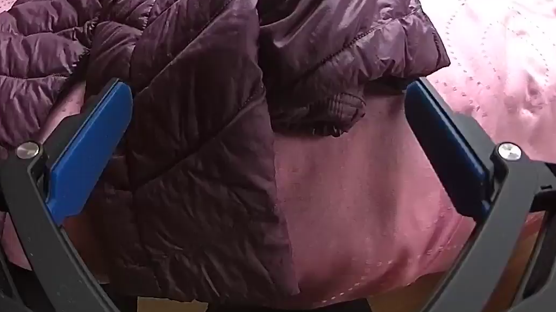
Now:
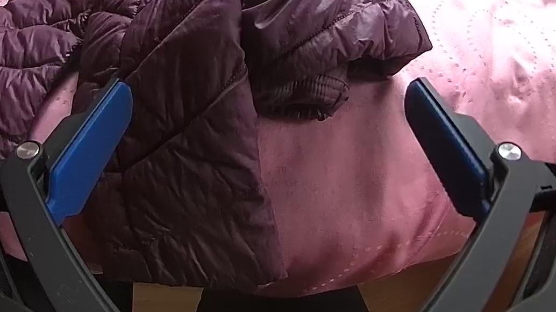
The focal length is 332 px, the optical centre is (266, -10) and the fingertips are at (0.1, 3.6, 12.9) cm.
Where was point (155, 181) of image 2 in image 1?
[168, 201]
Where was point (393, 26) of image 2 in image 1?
[413, 42]
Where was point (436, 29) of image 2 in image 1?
[450, 41]
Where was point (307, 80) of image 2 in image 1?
[326, 99]
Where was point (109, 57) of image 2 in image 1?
[118, 70]
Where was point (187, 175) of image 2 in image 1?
[202, 196]
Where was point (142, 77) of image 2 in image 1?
[155, 94]
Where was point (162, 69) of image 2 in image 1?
[175, 87]
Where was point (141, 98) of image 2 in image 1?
[155, 116]
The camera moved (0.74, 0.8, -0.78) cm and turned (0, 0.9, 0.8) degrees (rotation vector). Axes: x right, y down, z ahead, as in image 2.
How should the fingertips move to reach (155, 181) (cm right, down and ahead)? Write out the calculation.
Match in image 1: (168, 201)
Lens distortion: too large to triangulate
Estimated depth ≈ 14.5 cm
Right of the camera ≈ -5.8 cm
Down from the camera ≈ 10.0 cm
Offset = (right, down, depth) - fingertips = (-5.8, 10.0, 14.5) - (0.1, 3.6, 12.9) = (-5.9, 6.4, 1.6) cm
Between the fingers? no
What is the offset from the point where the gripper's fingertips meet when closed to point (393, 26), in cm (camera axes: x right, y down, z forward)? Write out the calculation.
Match in image 1: (413, 42)
Lens distortion: too large to triangulate
Estimated depth ≈ 18.3 cm
Right of the camera ≈ 7.4 cm
Down from the camera ≈ 2.1 cm
Offset = (right, down, depth) - fingertips = (7.4, 2.1, 18.3) - (0.1, 3.6, 12.9) = (7.3, -1.5, 5.4) cm
Between the fingers? no
